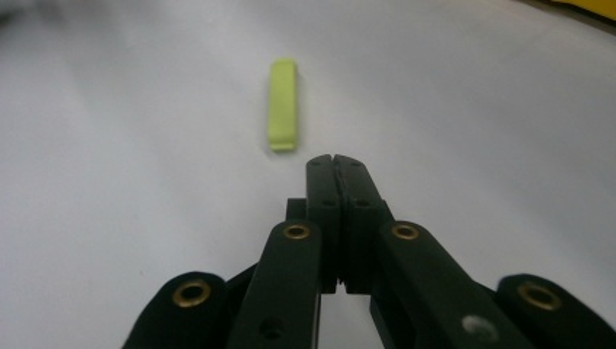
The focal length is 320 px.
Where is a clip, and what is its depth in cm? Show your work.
Position in the image: (284, 105)
Endpoints: (268, 106), (298, 106)
Span in pixels = 298 − 268 = 30 px
Physical span ≈ 1.5 cm
Distance from the camera = focal length × physical span ÷ span in pixels = 320 × 1.5 ÷ 30 = 16.0 cm
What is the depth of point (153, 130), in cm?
16.7
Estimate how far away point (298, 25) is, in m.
0.211
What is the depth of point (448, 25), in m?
0.204
